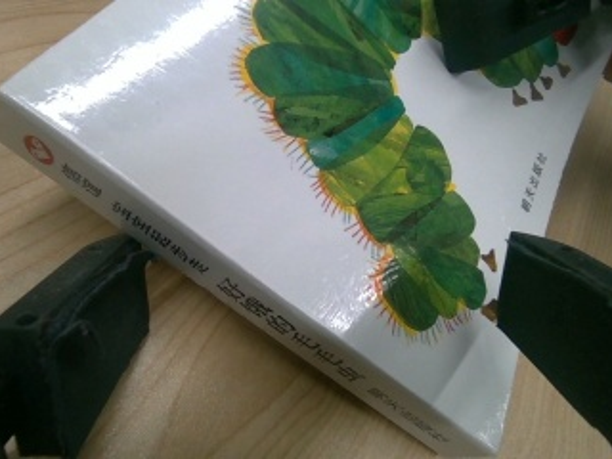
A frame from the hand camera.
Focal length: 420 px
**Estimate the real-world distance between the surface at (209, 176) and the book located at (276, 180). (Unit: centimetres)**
approximately 1.4 centimetres

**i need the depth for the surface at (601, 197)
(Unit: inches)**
approximately 9.4 inches

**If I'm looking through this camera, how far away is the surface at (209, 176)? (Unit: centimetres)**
approximately 7.9 centimetres

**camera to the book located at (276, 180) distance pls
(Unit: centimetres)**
approximately 8.5 centimetres

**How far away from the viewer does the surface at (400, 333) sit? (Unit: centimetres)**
approximately 8.8 centimetres

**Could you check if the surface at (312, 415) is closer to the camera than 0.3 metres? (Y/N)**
Y

